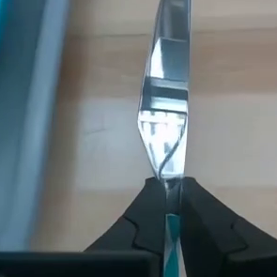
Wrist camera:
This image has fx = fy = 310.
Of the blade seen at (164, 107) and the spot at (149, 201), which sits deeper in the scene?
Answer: blade seen at (164, 107)
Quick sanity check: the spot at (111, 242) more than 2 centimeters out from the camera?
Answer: Yes
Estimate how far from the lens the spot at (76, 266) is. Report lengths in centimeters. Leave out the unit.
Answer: 3.5
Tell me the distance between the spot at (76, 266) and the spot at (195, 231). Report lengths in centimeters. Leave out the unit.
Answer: 4.7
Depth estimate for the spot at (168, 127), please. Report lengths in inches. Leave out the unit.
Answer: 4.2
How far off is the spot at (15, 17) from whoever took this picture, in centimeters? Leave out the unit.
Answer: 16.3
